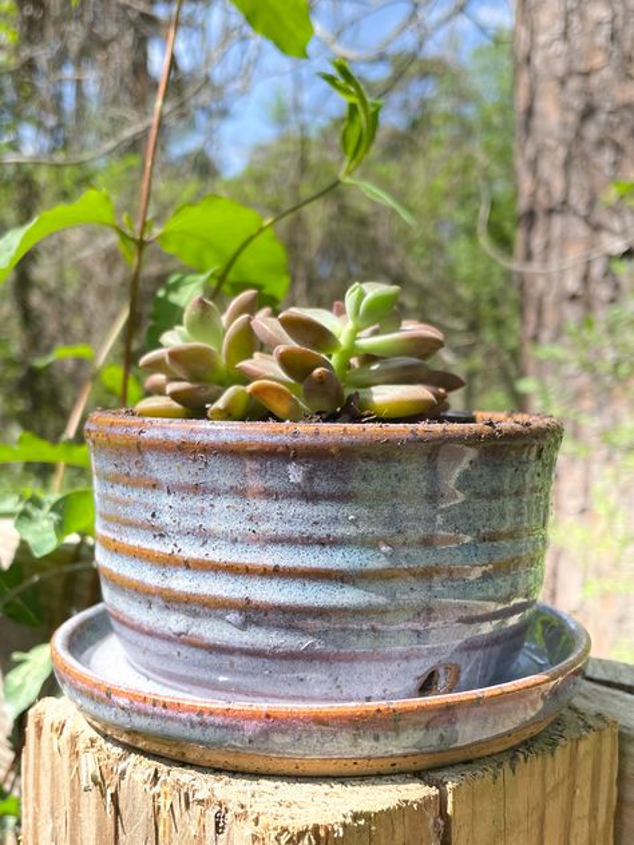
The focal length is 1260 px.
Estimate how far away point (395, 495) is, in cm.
32.6
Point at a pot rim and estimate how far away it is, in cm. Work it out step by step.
Location: (317, 432)
Opposite edges: (84, 432), (562, 432)
Apparent span = 562 − 84 = 478 px
Actual span ≈ 12.5 cm
Distance from the camera = focal length × actual span ÷ apparent span = 1260 × 12.5 ÷ 478 = 32.9 cm
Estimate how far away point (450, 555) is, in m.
0.333
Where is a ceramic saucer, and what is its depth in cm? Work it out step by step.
Location: (321, 725)
Opposite edges: (68, 697), (558, 709)
Apparent span = √((558 − 68)² + (709 − 697)²) = 490 px
Actual span ≈ 12.8 cm
Distance from the camera = focal length × actual span ÷ apparent span = 1260 × 12.8 ÷ 490 = 32.9 cm
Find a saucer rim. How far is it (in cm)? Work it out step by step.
Location: (308, 710)
Opposite edges: (59, 678), (581, 670)
Apparent span = √((581 − 59)² + (678 − 670)²) = 522 px
Actual span ≈ 13.9 cm
Distance from the camera = focal length × actual span ÷ apparent span = 1260 × 13.9 ÷ 522 = 33.6 cm
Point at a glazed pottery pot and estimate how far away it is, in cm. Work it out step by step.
Location: (323, 552)
Opposite edges: (98, 552), (543, 552)
Apparent span = 543 − 98 = 445 px
Actual span ≈ 11.8 cm
Distance from the camera = focal length × actual span ÷ apparent span = 1260 × 11.8 ÷ 445 = 33.4 cm
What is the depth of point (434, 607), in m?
0.332
